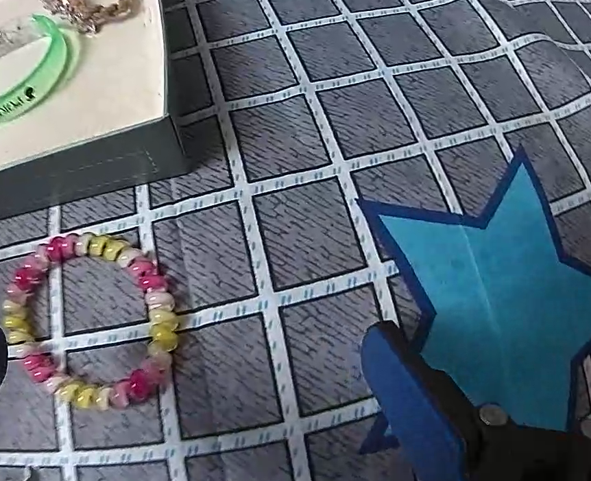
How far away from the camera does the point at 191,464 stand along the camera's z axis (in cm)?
12.1

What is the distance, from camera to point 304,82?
181mm

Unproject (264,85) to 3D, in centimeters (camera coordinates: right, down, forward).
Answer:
(-1.2, -6.9, 18.1)

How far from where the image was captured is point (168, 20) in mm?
201

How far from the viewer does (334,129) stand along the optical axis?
0.171m

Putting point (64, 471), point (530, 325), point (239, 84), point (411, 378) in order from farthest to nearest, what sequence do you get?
point (239, 84), point (530, 325), point (64, 471), point (411, 378)

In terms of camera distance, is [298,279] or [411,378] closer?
[411,378]

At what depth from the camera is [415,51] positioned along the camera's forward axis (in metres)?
0.191

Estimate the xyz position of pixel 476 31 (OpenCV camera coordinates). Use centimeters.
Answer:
(10.7, -10.8, 19.7)

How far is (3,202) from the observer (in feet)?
0.462

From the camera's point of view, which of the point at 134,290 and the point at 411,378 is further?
the point at 134,290

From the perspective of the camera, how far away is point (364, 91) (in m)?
0.180

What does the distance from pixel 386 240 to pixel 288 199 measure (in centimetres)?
4.0

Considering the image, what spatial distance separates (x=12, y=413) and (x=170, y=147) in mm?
118

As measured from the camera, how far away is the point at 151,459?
12.1 centimetres

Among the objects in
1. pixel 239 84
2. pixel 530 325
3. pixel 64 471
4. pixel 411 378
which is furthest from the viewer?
pixel 239 84

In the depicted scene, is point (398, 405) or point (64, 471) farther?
point (64, 471)

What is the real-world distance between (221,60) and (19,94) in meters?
0.101

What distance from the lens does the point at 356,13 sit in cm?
20.2

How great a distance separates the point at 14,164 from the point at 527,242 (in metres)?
0.199

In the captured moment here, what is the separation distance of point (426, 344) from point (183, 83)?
151mm

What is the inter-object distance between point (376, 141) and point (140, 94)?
108mm

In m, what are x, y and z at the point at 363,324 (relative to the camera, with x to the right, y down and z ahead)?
(0.024, 0.028, 0.142)
